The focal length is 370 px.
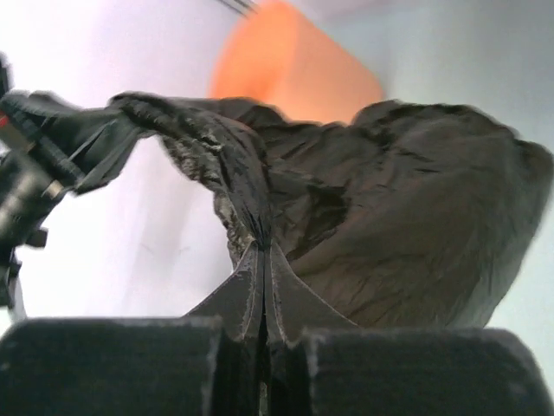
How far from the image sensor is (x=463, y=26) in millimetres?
585

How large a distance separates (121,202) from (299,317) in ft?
2.71

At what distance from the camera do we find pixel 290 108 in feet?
1.83

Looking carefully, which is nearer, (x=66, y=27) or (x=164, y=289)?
(x=66, y=27)

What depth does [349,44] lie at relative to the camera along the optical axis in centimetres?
78.5

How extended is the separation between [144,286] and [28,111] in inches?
25.81

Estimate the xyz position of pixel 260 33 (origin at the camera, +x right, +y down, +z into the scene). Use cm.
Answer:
(-2.9, -29.8, 63.5)

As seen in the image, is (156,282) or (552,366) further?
(156,282)

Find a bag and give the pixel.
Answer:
[409,217]

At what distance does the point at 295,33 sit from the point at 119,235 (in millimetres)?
578

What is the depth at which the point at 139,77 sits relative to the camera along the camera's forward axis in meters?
0.80

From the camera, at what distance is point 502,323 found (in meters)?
0.46

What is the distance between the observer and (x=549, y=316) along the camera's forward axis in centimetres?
42.7

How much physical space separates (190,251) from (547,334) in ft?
2.44

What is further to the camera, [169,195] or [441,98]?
[169,195]

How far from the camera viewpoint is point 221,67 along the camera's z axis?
68.0 centimetres

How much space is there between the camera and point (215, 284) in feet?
3.32

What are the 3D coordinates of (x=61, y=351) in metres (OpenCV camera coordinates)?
(-0.018, 0.012, 0.031)
